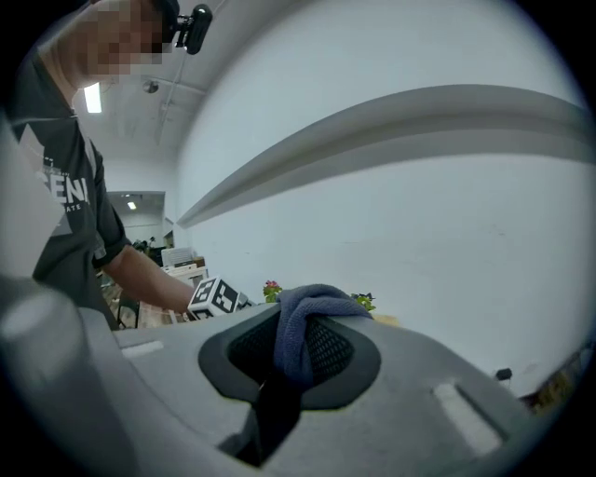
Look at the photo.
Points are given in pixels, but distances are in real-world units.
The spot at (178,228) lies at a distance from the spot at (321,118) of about 313.1 cm.
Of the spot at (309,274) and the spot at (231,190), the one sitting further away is the spot at (231,190).
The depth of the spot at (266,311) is 8.5 cm.
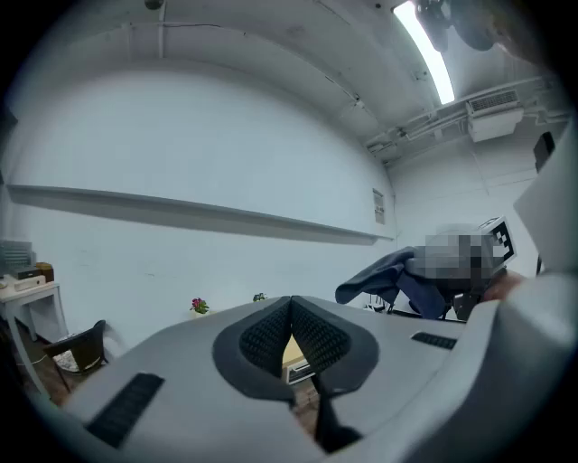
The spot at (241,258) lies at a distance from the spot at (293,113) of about 164.4 cm.
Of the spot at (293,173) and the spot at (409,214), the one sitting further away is the spot at (409,214).
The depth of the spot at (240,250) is 102.8 cm.
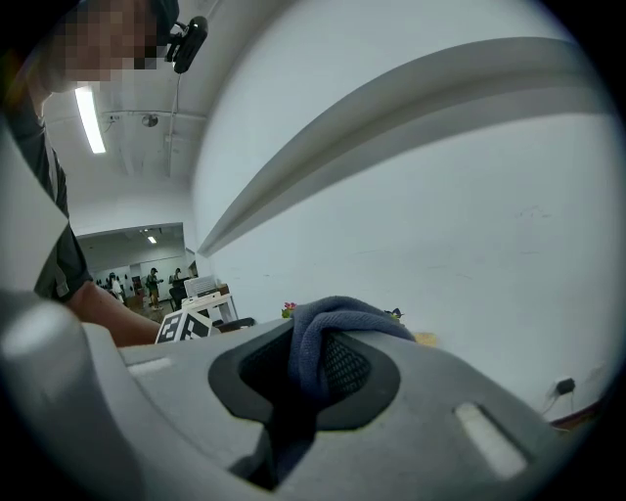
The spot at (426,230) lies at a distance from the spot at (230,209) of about 108.7 cm.
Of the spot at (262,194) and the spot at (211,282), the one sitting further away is the spot at (211,282).
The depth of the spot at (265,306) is 110.8 cm.
